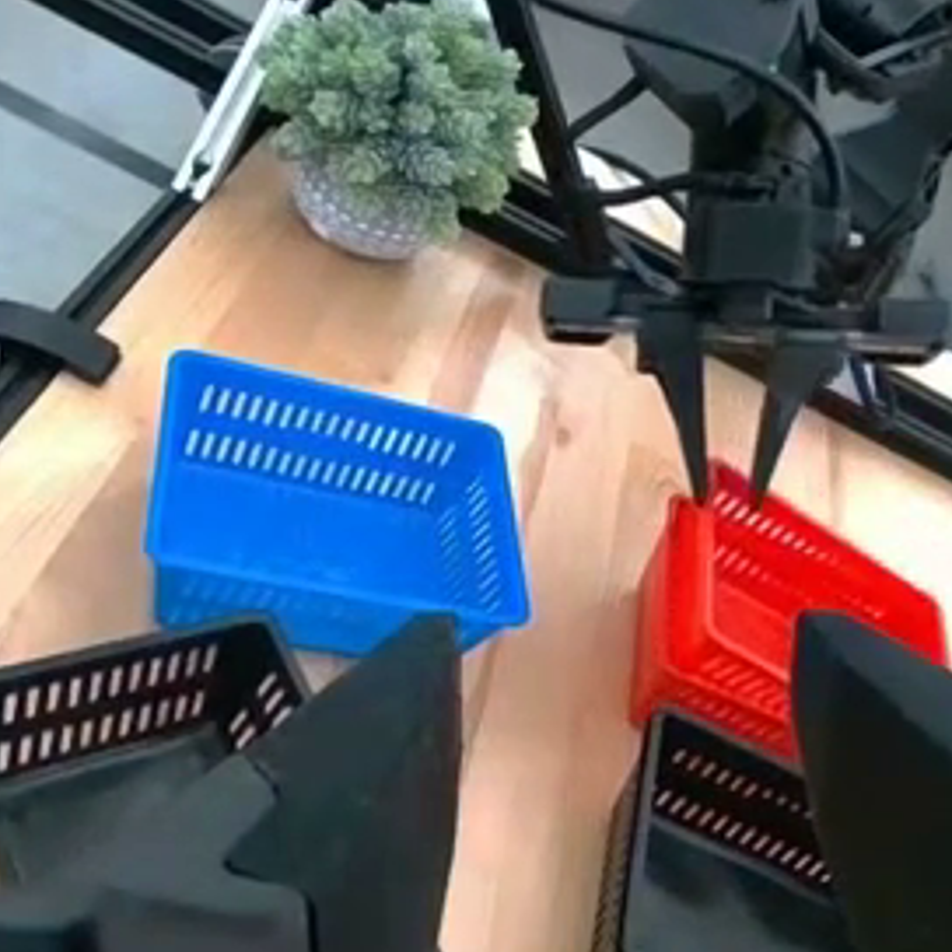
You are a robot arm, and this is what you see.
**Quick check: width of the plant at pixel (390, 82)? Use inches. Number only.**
5.5

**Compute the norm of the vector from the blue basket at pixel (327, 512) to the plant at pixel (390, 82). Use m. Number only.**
0.222

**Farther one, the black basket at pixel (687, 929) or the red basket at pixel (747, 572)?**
red basket

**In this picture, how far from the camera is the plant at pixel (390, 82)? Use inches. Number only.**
22.6

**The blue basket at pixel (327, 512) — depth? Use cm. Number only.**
52.2

